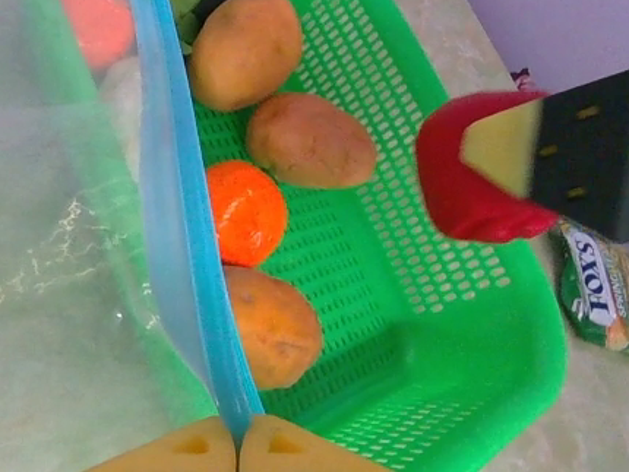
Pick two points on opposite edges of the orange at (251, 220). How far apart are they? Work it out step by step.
Real size ~ 5.8 cm
Endpoints: (240, 161), (259, 264)
Size in the image = sqrt((259 - 240)**2 + (264 - 161)**2) = 105 px
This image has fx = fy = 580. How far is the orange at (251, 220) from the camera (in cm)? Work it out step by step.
Distance from the camera = focal length * real size / size in the image = 580 * 5.8 / 105 = 32.0 cm
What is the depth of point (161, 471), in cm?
7.2
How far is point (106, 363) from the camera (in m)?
0.30
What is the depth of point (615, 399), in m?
0.53
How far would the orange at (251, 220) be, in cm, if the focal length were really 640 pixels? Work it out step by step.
Distance from the camera = focal length * real size / size in the image = 640 * 5.8 / 105 = 35.4 cm
